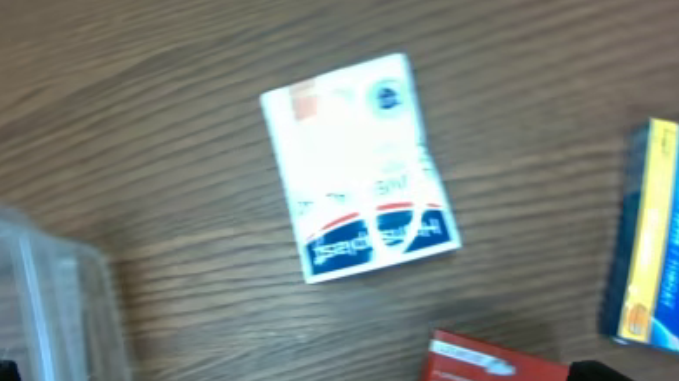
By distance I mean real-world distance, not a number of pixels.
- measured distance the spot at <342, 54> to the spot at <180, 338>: 196 mm.
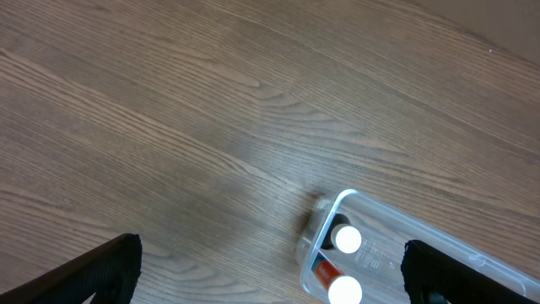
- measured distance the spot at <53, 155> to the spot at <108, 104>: 102 mm.
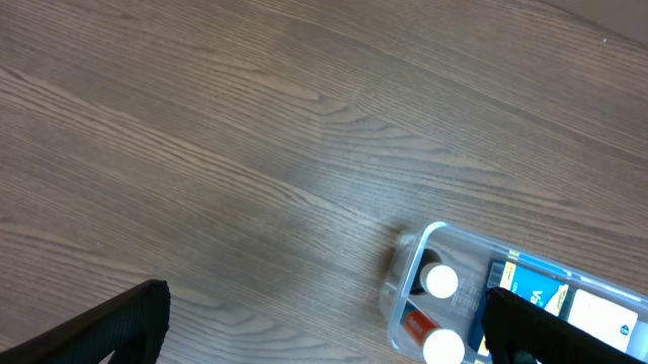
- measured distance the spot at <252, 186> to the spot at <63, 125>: 240 mm.
